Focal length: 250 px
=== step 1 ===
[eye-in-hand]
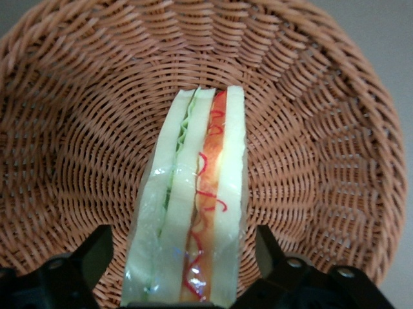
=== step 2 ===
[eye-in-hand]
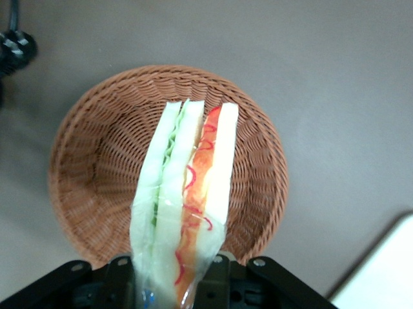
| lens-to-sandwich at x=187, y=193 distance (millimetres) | 131 |
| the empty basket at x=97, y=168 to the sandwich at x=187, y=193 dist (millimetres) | 255 |
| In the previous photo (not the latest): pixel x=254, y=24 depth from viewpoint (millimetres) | 153 |
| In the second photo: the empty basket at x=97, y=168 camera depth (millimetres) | 343 |
